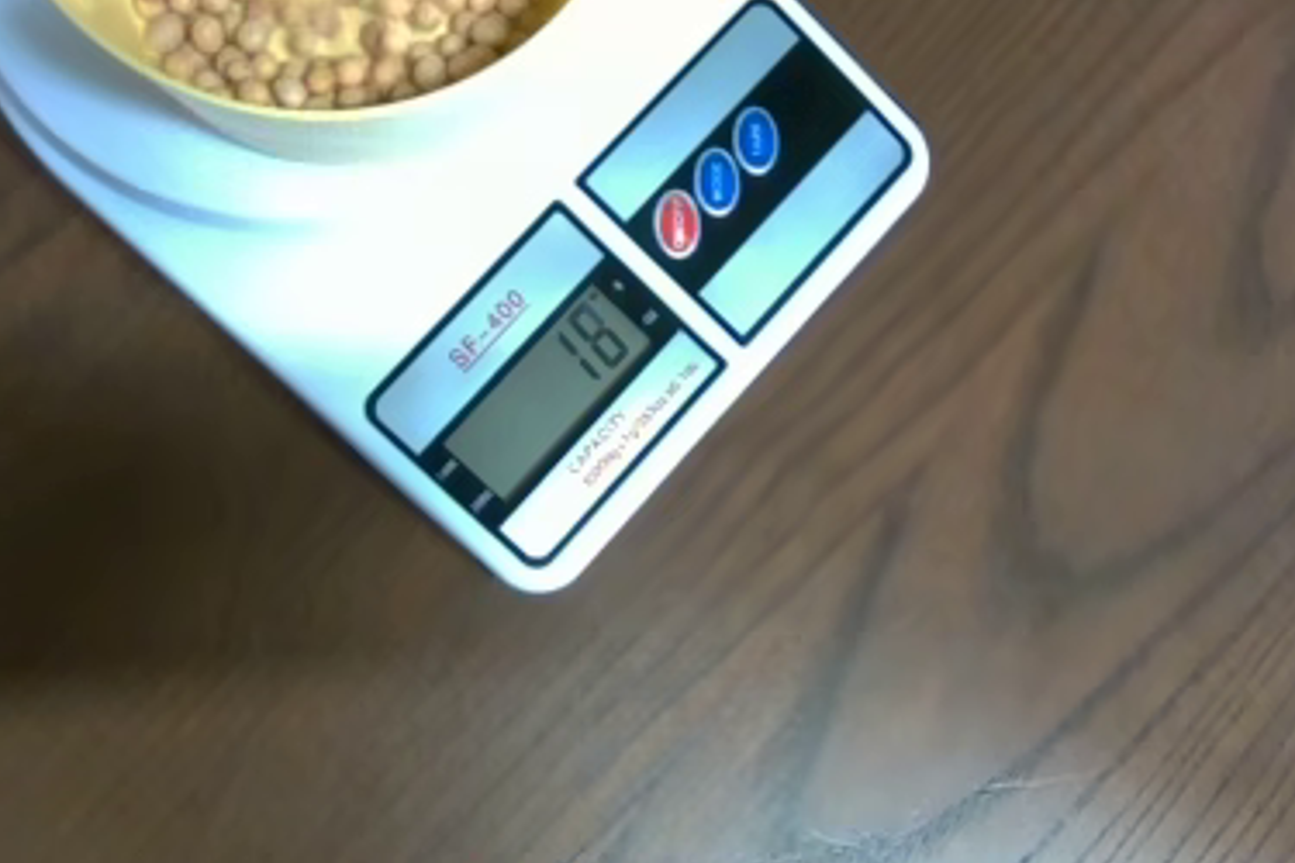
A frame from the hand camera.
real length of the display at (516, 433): 5 centimeters.
